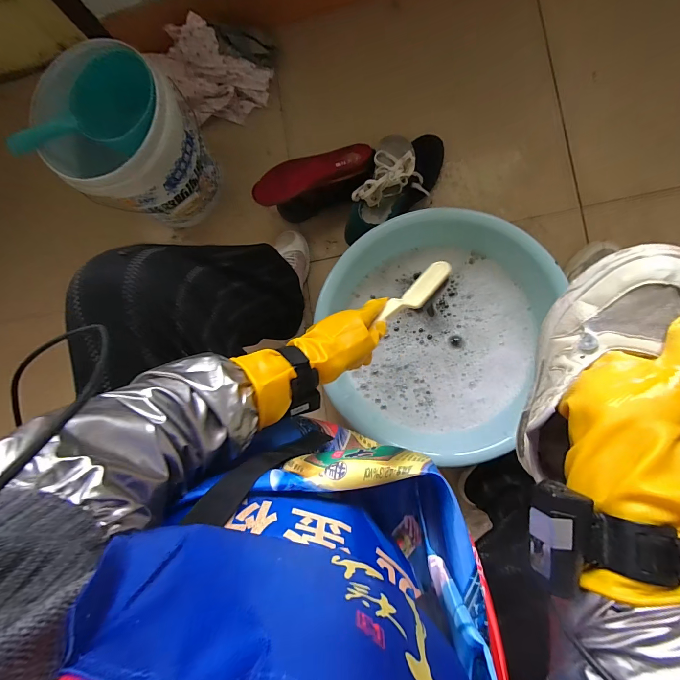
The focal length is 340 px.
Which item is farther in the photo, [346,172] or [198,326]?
[346,172]

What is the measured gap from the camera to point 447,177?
0.736 m

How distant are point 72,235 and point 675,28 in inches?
87.04

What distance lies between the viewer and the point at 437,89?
0.718 meters

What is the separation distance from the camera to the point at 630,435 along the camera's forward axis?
0.244 meters

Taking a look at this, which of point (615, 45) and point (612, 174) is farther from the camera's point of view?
point (612, 174)

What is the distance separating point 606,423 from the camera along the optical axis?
25.6cm

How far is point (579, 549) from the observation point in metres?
0.234

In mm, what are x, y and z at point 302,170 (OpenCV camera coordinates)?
(-75, -340, 683)

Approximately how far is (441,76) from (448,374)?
2.043 feet

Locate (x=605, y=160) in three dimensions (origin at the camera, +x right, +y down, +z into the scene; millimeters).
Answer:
(831, -561, 1061)

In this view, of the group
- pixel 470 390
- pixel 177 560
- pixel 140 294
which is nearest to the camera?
pixel 177 560

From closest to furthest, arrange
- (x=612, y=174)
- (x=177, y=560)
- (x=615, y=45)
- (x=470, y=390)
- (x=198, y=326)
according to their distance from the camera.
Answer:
(x=177, y=560), (x=198, y=326), (x=470, y=390), (x=615, y=45), (x=612, y=174)

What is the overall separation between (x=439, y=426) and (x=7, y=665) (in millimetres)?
638

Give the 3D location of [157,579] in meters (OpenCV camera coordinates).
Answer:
(-0.084, 0.110, 0.156)

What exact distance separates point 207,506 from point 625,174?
1387 mm

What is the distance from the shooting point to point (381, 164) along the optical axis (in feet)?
2.138

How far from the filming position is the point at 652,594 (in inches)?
8.47

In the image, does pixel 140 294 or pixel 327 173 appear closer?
pixel 140 294

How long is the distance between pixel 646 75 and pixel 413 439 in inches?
46.33

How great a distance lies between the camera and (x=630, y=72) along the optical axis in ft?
3.077

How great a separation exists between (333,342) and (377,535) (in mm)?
202

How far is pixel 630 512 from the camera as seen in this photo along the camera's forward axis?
0.233 meters
